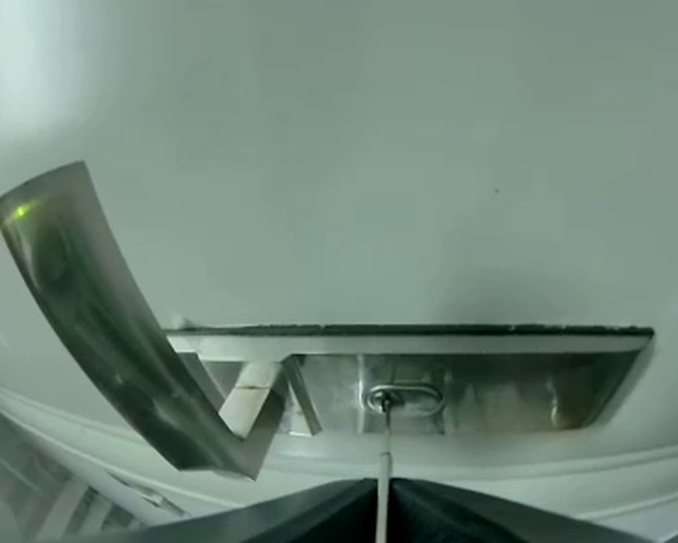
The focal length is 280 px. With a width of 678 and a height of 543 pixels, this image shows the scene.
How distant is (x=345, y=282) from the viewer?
0.368 ft

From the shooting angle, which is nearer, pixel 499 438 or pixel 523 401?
pixel 523 401

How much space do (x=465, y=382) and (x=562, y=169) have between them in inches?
3.66

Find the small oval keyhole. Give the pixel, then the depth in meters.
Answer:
(401, 401), 0.119 meters

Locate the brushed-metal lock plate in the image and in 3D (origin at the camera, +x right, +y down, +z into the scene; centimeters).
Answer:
(534,382), at (8.8, 4.7, 10.0)

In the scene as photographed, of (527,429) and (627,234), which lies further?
(527,429)

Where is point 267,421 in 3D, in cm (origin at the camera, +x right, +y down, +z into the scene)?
(-3.7, 7.0, 12.1)

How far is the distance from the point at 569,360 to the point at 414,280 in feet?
0.26

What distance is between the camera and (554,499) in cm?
14.0

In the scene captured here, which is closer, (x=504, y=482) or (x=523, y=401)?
(x=523, y=401)

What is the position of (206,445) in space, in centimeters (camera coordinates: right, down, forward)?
(-5.2, 6.1, 8.8)

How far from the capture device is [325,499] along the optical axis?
2.75 inches

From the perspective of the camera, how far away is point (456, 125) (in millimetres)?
81

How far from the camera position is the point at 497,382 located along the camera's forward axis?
10.4cm

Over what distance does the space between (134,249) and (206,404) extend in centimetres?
8.6

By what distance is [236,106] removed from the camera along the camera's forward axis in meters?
0.09

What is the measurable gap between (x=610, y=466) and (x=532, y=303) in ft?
0.65

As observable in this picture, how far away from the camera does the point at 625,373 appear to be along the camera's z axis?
0.09 metres

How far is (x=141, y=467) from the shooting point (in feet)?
0.85
